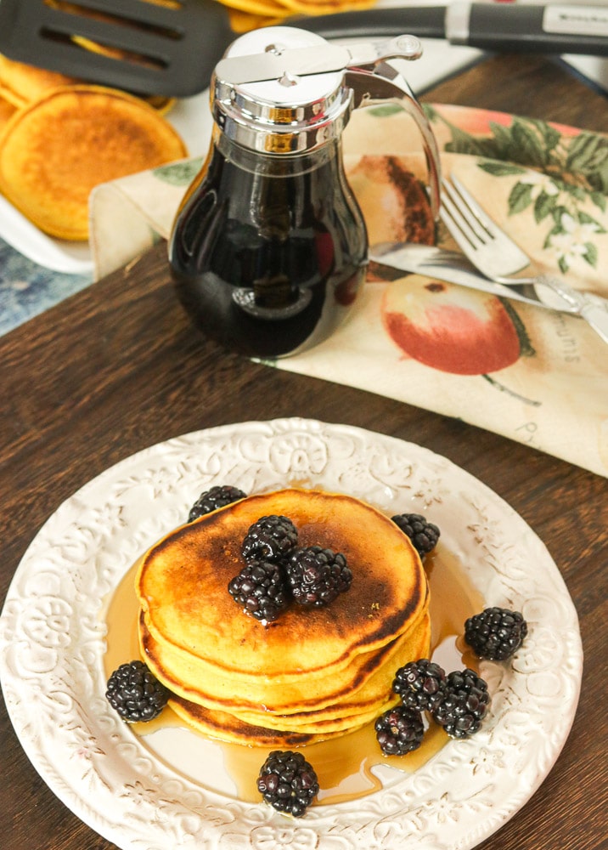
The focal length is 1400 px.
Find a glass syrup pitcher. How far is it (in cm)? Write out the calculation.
Pixel: (284, 189)
Edges: (238, 350), (324, 39)
Apparent size = sqrt((324 - 238)^2 + (350 - 39)^2) = 323 px
Real size ≈ 14.4 cm
Distance from the camera = focal length * real size / apparent size = 1400 * 14.4 / 323 = 62.4 cm
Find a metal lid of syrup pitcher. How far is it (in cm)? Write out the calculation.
Pixel: (310, 91)
Edges: (211, 84), (417, 101)
Apparent size = sqrt((417 - 211)^2 + (101 - 84)^2) = 207 px
Real size ≈ 8.6 cm
Distance from the camera = focal length * real size / apparent size = 1400 * 8.6 / 207 = 58.2 cm
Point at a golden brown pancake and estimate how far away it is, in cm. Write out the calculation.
Pixel: (295, 644)
Edges: (140, 642), (428, 603)
Apparent size = sqrt((428 - 140)^2 + (642 - 603)^2) = 291 px
Real size ≈ 11.4 cm
Distance from the camera = focal length * real size / apparent size = 1400 * 11.4 / 291 = 54.8 cm
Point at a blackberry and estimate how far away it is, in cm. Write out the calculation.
Pixel: (462, 704)
Edges: (453, 737), (471, 670)
Apparent size = sqrt((471 - 453)^2 + (737 - 670)^2) = 69 px
Real size ≈ 2.7 cm
Distance from the camera = focal length * real size / apparent size = 1400 * 2.7 / 69 = 54.8 cm
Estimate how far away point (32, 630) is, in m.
0.571
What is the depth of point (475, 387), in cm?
68.1
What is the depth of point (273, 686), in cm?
53.8
